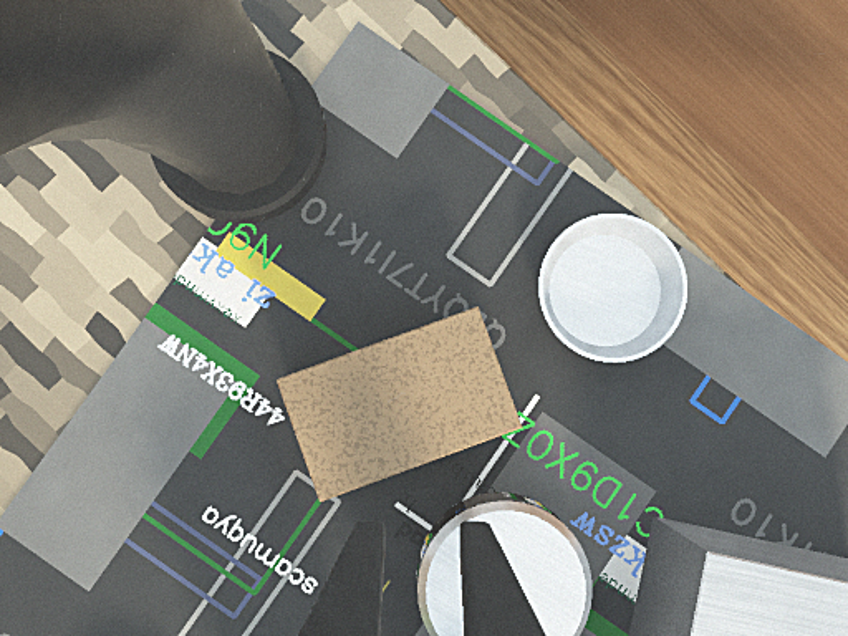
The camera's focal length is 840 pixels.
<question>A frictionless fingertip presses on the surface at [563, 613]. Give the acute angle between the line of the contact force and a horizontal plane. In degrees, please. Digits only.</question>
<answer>90</answer>
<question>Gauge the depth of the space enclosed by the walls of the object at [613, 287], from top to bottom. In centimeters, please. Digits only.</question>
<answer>1.8</answer>
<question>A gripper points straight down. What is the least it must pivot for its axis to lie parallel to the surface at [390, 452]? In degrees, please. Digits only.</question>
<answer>90</answer>
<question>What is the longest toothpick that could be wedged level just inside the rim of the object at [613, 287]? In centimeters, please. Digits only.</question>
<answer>7.1</answer>
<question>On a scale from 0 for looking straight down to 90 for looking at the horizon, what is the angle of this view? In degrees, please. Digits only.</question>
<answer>3</answer>
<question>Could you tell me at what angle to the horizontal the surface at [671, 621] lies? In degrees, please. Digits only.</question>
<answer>90</answer>
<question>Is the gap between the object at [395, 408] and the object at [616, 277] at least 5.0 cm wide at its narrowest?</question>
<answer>No</answer>
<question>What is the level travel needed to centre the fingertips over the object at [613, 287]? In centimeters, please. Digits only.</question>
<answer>12.1</answer>
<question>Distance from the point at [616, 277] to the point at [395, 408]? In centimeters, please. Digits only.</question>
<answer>13.9</answer>
